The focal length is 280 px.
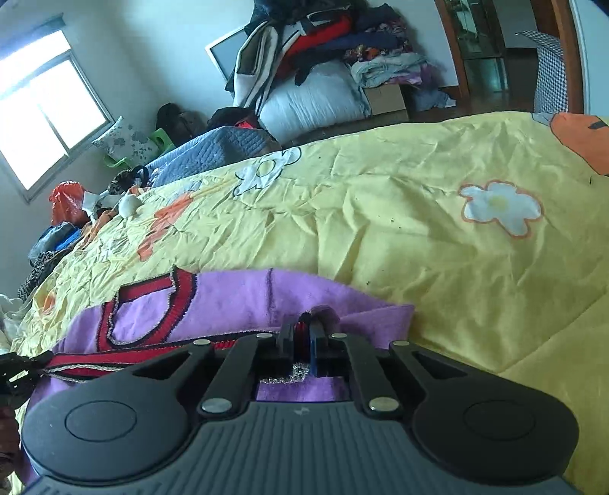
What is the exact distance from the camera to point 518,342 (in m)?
0.104

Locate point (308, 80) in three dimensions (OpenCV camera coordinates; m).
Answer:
(0.034, -0.985, 1.403)

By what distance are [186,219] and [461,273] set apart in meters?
0.354

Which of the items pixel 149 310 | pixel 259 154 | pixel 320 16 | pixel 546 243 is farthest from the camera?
pixel 320 16

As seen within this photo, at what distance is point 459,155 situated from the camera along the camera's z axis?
0.710 feet

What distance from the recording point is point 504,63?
2.084m

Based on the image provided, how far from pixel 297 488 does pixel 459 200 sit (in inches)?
8.00

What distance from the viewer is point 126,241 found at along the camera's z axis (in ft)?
1.492

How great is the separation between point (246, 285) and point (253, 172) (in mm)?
215

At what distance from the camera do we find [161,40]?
1.848 m

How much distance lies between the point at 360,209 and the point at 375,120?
61.40 inches

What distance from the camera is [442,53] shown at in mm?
1382

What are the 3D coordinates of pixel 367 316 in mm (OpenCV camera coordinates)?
(35, 34, 149)

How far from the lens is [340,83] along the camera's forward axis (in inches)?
54.32

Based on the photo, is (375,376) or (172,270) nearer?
(375,376)

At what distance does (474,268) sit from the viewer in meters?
0.143

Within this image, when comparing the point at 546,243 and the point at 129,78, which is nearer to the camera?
the point at 546,243

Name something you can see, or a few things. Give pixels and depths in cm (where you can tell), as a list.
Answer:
- bed (437, 236): 16.9 cm
- window (45, 102)
